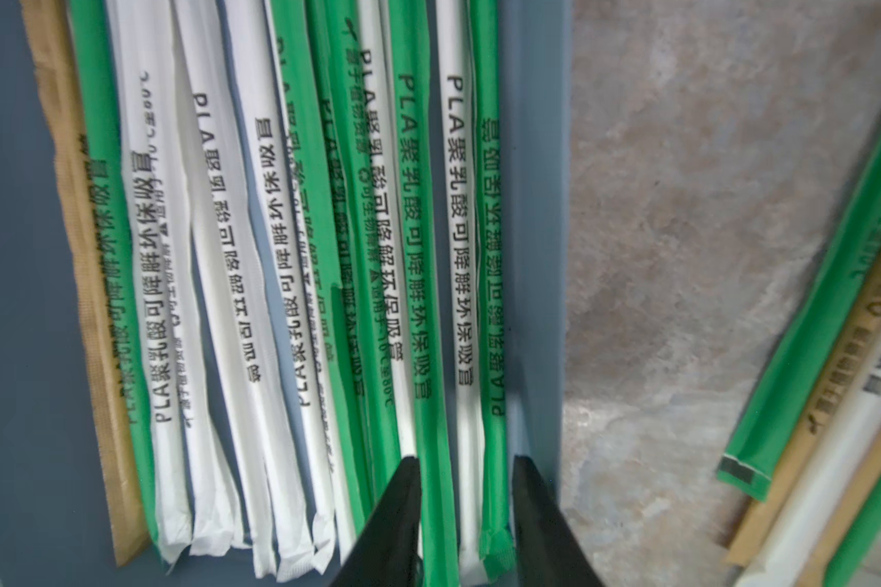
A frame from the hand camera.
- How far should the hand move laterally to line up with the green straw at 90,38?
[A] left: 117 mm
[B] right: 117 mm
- A
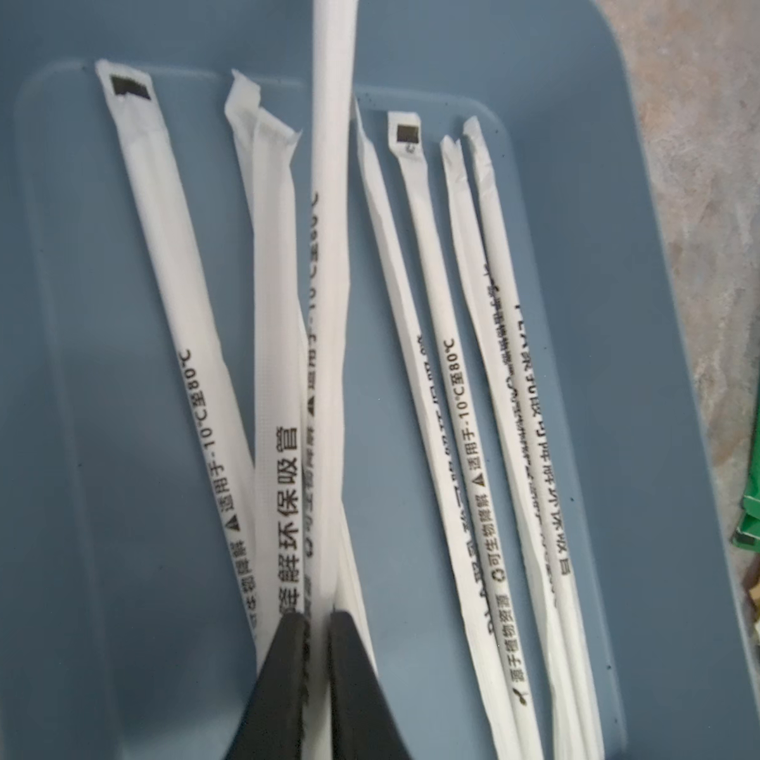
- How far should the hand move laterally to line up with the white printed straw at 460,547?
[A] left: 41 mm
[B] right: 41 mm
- B
